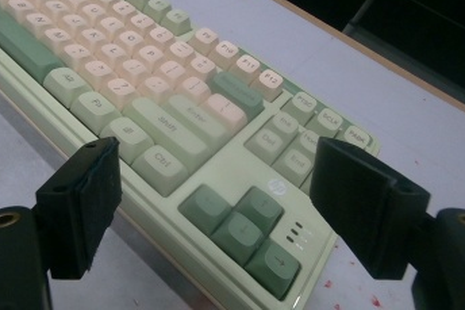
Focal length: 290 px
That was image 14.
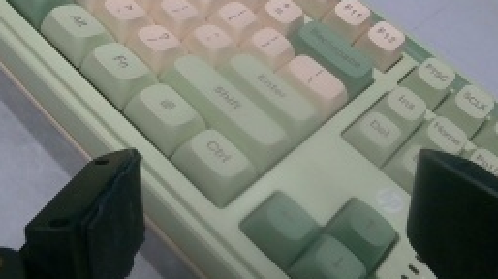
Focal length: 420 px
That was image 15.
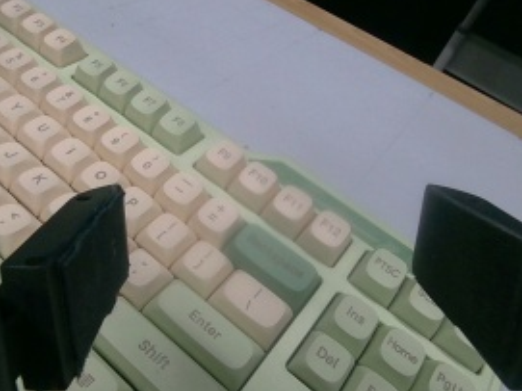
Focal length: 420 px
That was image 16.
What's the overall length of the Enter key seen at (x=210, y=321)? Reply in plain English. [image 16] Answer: The longest measurement of the Enter key seen at (x=210, y=321) is around 3.9 cm.
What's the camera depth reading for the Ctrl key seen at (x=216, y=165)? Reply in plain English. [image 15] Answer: The camera sees the Ctrl key seen at (x=216, y=165) at a depth of 12.8 cm.
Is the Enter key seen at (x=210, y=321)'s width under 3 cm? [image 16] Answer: yes
